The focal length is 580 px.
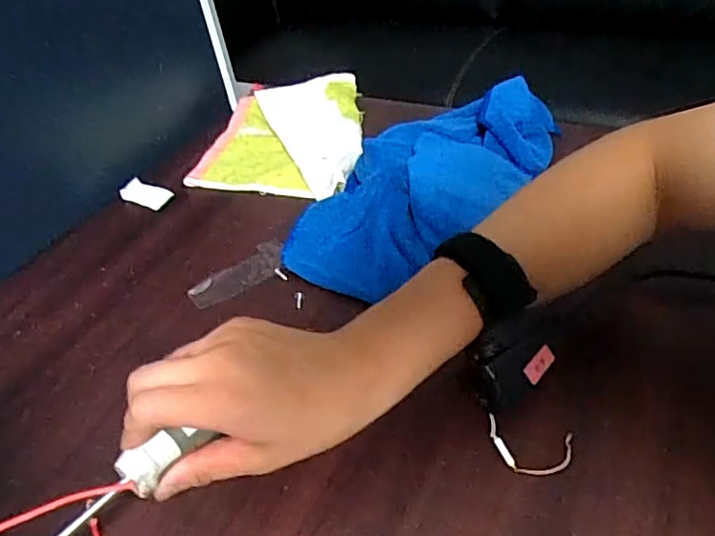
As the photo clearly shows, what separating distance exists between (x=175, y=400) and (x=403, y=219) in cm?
26.8

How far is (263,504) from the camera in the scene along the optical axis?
0.333m

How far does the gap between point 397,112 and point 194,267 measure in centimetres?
33.7

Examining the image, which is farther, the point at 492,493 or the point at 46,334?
the point at 46,334

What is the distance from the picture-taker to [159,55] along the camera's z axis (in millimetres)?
646

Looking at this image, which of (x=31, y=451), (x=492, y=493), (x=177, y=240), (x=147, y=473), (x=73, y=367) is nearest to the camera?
(x=147, y=473)

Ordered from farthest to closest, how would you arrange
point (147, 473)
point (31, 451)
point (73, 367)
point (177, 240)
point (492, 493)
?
point (177, 240) → point (73, 367) → point (31, 451) → point (492, 493) → point (147, 473)

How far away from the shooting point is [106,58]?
623 millimetres

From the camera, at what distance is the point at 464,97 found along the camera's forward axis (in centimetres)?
180.0

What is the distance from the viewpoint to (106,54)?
0.620 meters

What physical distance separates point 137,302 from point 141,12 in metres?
0.325

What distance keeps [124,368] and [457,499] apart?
25.5 centimetres

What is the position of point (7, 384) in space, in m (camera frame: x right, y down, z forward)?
(-0.259, 0.086, 0.430)

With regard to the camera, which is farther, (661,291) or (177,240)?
(177,240)

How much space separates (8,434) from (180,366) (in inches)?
7.74

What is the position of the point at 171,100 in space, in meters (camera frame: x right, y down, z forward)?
(-0.218, -0.197, 0.681)

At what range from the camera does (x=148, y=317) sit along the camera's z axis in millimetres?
462

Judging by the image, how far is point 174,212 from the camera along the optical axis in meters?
0.579

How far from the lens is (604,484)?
323 mm

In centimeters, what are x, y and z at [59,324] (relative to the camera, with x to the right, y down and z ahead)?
(-24.0, 4.6, 46.8)

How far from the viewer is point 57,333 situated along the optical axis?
463 mm

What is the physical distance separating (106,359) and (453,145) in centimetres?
34.8

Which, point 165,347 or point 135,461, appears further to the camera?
point 165,347
